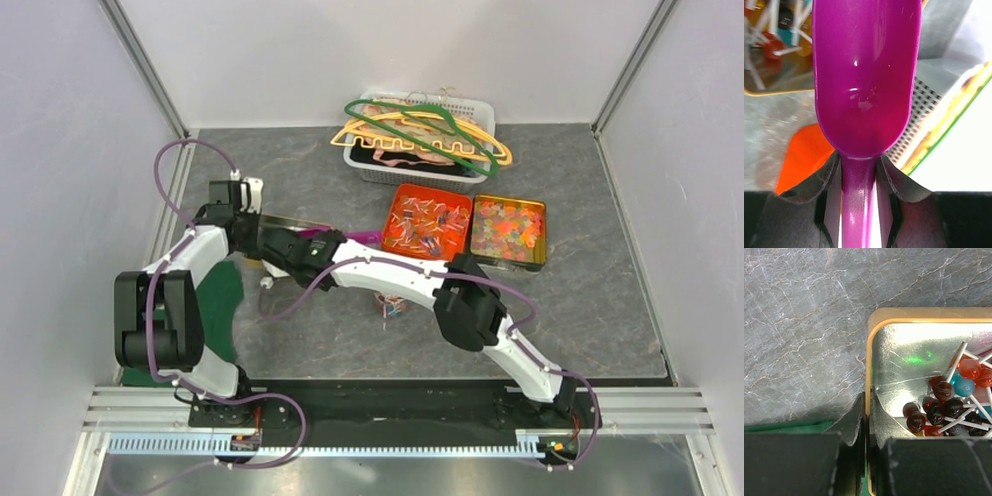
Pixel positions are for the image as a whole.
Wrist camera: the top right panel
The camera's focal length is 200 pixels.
Taking the surface at (864, 80) as the reference, the surface at (900, 148) is farther away by 26 cm.
From where the picture was taken, the magenta scoop seen at (865, 77) is about 12 cm away.
The Euclidean distance from the surface at (865, 19) to the surface at (864, 80) measures 3 cm.
Measured point to point, the magenta scoop seen at (865, 77) and the surface at (844, 51) are 2 cm apart.
Measured from the camera, the surface at (852, 26) is 11 cm away.
Depth-wise, the surface at (959, 171) exceeds the surface at (844, 51) by 52 cm.
In camera coordinates, the surface at (907, 133) has a depth of 37 cm.
